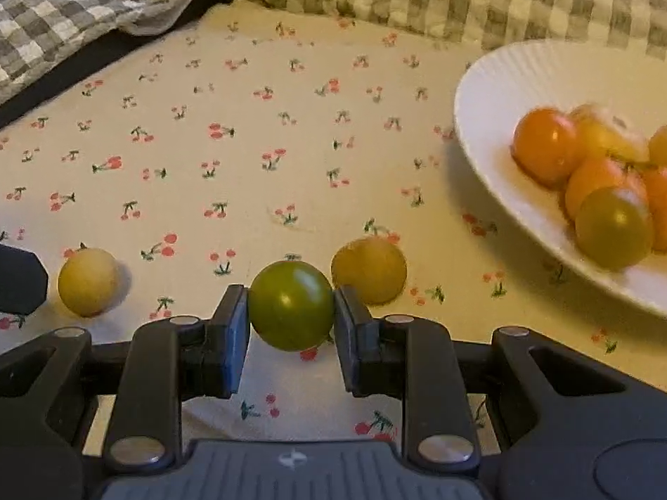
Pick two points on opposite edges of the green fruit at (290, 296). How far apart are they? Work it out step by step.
True span ≈ 2.5 cm
Endpoints: (290, 261), (290, 351)
Span in the image = 351 - 261 = 90 px
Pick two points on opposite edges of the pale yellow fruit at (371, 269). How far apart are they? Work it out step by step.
True span ≈ 2.9 cm
Endpoints: (339, 250), (403, 288)
Span in the image = √((403 - 339)² + (288 - 250)²) = 74 px
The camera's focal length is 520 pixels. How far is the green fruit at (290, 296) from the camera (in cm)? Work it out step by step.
Distance = focal length · true span / span in the image = 520 · 2.5 / 90 = 14.4 cm
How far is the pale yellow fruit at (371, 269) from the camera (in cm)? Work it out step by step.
Distance = focal length · true span / span in the image = 520 · 2.9 / 74 = 20.4 cm
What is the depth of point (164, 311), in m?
0.20
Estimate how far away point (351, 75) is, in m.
0.34
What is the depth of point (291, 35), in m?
0.39
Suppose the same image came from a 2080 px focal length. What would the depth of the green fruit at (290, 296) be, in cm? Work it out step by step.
Distance = focal length · true span / span in the image = 2080 · 2.5 / 90 = 57.8 cm
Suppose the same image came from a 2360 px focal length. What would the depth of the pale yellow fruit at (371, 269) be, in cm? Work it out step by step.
Distance = focal length · true span / span in the image = 2360 · 2.9 / 74 = 92.5 cm
